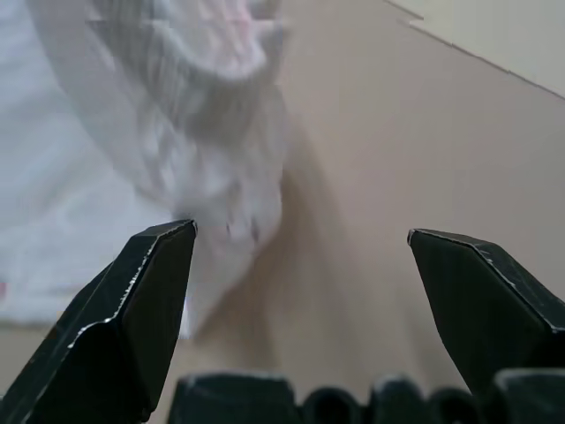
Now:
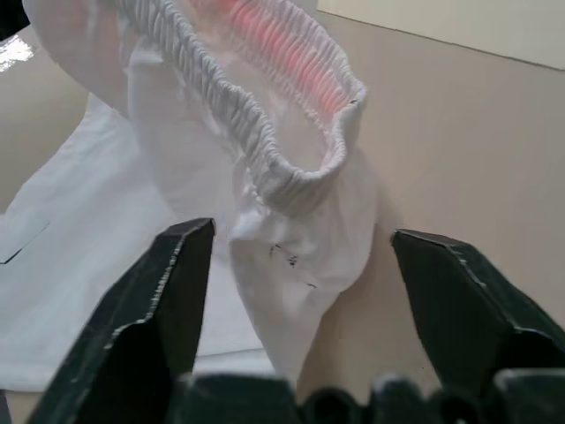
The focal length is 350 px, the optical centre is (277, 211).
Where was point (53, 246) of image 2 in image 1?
out of view
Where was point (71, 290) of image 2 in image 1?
out of view
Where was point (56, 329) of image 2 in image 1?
out of view
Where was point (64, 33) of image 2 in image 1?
out of view
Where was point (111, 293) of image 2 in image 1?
on the gripper
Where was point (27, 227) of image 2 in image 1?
out of view
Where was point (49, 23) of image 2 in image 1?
out of view
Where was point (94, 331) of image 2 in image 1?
on the gripper
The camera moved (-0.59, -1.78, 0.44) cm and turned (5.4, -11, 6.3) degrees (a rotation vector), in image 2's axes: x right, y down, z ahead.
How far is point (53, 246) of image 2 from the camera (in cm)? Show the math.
Match in image 1: out of view, so can't triangulate
Estimated depth ≈ 26.0 cm
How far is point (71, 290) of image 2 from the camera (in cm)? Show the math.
Match in image 1: out of view, so can't triangulate
Estimated depth ≈ 23.1 cm
